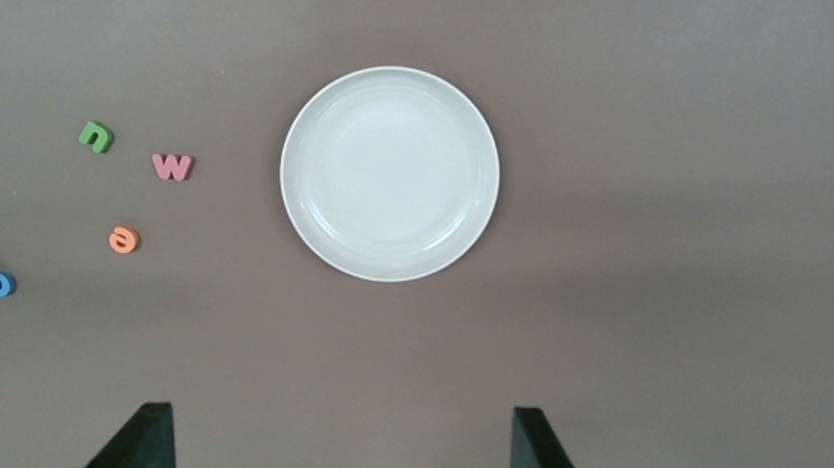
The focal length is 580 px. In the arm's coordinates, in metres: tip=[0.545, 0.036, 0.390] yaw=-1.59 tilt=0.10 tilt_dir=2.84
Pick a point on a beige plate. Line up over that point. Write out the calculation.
Beige plate: at (390, 174)
Where the gripper would land: (381, 187)
Gap right in the image ~ 0.009 m
Gap up in the image ~ 0.012 m
Image right, in the arm's axes = (cos(yaw), sin(yaw)) = (cos(-1.59), sin(-1.59)) = (-0.019, -1.000)
Image up, in the arm's axes = (-sin(yaw), cos(yaw)) = (1.000, -0.019)
Move = gap right * image right + gap up * image up = 0.009 * (-0.019, -1.000) + 0.012 * (1.000, -0.019) = (0.012, -0.009) m
Target = tip + move = (0.545, 0.036) + (0.012, -0.009) = (0.557, 0.027) m
Length of the move = sqrt(0.012**2 + (-0.009)**2) = 0.015 m
Lined up before moving (within 0.02 m)? 0.015 < 0.02, so yes
